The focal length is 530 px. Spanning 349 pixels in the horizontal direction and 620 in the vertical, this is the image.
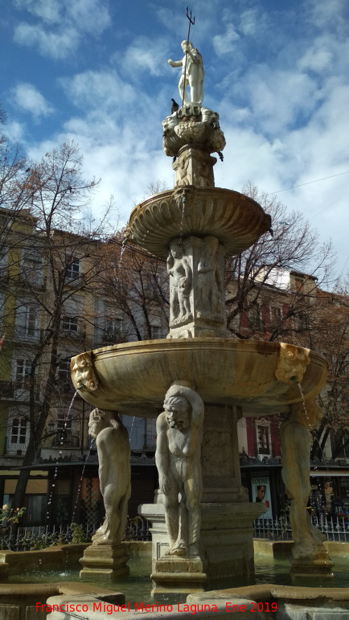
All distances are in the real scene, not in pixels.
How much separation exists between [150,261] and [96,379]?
1441 centimetres

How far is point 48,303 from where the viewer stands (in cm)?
2139

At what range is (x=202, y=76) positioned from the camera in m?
9.00

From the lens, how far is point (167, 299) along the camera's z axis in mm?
20297

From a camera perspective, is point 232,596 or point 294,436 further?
point 294,436

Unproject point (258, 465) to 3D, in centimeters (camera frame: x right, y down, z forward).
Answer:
(274, 506, 1708)

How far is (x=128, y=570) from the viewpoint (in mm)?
6441

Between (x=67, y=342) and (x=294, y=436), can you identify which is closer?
(x=294, y=436)

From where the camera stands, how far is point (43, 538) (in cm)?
963

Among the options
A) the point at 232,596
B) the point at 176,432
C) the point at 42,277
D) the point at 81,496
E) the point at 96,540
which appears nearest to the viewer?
the point at 232,596

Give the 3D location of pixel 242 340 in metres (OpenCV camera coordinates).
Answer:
(0.68, 0.31, 5.28)

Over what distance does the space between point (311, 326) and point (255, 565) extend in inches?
574

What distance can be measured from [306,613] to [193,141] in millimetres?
6524

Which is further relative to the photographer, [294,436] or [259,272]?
[259,272]

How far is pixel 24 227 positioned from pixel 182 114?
54.9 ft

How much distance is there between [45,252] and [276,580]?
14390 millimetres

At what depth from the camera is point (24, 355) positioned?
1844 cm

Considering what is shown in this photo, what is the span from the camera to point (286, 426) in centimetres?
654

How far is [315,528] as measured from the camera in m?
6.35

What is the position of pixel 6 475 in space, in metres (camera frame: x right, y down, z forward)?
(-8.03, 7.91, 25.12)

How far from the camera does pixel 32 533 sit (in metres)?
10.6

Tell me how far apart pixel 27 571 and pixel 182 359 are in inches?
148

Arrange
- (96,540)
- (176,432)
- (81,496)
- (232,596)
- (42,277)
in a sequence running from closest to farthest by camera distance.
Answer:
(232,596) < (176,432) < (96,540) < (81,496) < (42,277)
